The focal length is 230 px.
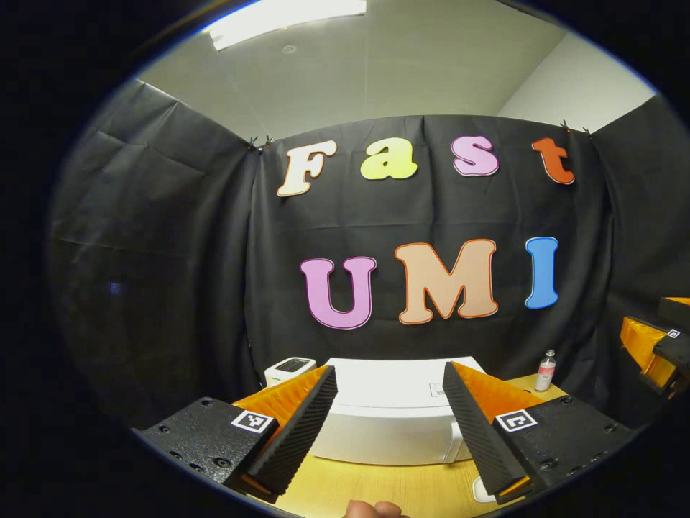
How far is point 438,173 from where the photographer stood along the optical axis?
77.8 centimetres

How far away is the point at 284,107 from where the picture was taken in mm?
1164

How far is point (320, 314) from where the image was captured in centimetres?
81.3

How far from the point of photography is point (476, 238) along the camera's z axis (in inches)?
27.17

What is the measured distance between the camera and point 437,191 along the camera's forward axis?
76.1 centimetres

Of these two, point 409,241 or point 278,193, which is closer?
point 409,241

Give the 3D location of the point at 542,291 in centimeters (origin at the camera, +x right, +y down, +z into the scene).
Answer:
(66.4, 12.5, 56.2)

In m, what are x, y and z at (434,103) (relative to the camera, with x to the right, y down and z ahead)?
(0.665, -1.494, 1.401)

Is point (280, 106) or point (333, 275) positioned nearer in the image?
point (333, 275)

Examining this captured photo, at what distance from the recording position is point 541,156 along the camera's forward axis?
24.83 inches

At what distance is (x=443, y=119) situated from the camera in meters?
0.820

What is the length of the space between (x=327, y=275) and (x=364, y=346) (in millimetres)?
315

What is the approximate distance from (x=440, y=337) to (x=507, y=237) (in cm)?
46.7

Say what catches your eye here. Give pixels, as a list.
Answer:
- white microwave oven (392,403)

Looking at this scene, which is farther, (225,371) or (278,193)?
(278,193)

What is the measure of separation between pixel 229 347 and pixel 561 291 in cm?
130.9

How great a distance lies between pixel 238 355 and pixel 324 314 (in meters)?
0.462

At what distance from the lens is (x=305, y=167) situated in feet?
3.151
